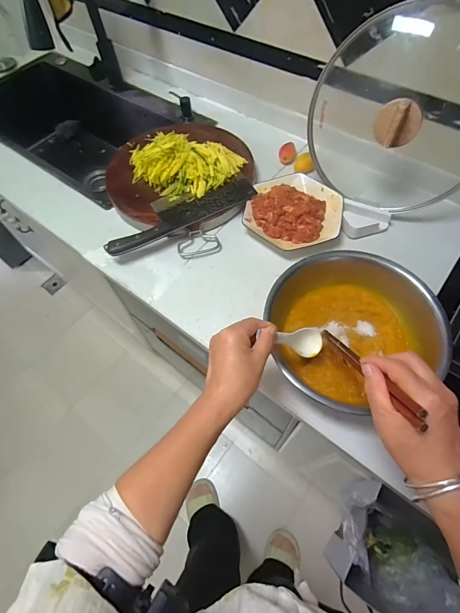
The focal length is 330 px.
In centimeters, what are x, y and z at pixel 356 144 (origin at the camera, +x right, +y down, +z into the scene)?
(28.4, -36.5, 74.7)

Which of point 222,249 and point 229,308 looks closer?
point 229,308

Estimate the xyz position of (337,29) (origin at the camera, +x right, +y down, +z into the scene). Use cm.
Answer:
(19.7, -50.7, 60.7)

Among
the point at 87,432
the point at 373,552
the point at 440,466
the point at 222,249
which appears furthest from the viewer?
the point at 87,432

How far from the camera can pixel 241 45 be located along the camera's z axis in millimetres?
767

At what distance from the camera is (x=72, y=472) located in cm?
137.0

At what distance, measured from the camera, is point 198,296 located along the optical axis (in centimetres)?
62.8

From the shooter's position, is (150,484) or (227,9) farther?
(227,9)

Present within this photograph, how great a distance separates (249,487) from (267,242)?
0.912m

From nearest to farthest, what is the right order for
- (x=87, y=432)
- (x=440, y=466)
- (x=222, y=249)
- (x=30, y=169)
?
(x=440, y=466) < (x=222, y=249) < (x=30, y=169) < (x=87, y=432)

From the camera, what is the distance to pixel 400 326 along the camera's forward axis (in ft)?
1.789

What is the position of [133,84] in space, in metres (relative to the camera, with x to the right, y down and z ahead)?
(-0.291, -0.667, 0.995)

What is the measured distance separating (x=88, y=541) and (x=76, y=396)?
1332mm

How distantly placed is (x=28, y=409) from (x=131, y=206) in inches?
45.76

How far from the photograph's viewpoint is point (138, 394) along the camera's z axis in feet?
4.945

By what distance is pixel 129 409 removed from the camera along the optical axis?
1.491 metres

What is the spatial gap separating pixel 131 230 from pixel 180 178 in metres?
0.150

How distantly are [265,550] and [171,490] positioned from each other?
1.013 metres

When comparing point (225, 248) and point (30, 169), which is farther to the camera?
point (30, 169)

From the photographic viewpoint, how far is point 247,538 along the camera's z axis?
1.096m

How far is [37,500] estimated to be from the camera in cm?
128.7

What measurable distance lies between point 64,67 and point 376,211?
116.2 centimetres

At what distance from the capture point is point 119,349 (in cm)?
153.0
